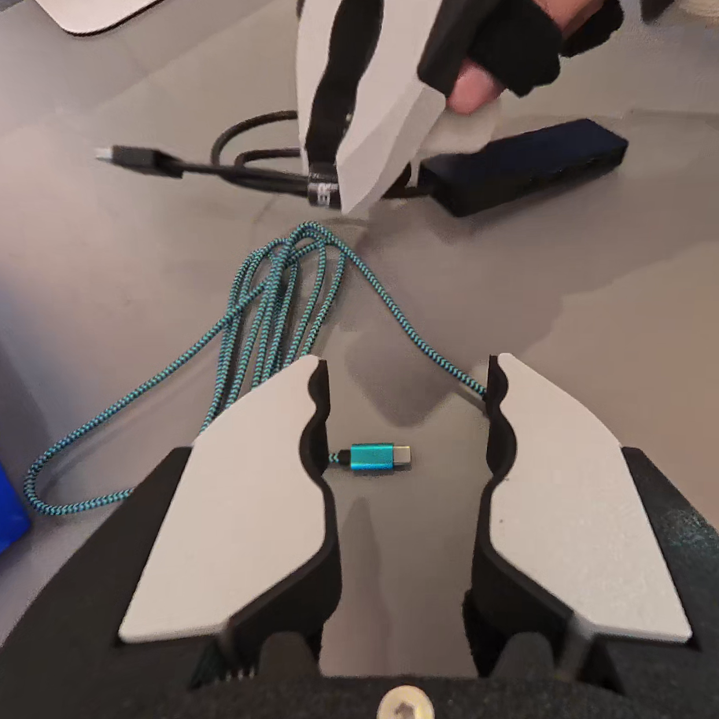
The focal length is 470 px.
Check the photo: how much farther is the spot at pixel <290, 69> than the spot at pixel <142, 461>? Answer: About 103 millimeters further away.
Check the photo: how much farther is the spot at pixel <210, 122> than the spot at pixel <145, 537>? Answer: About 233 millimeters further away.
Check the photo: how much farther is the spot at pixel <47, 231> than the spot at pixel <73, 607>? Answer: About 227 millimeters further away.
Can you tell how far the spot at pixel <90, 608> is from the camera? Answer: Maybe 65 millimeters.
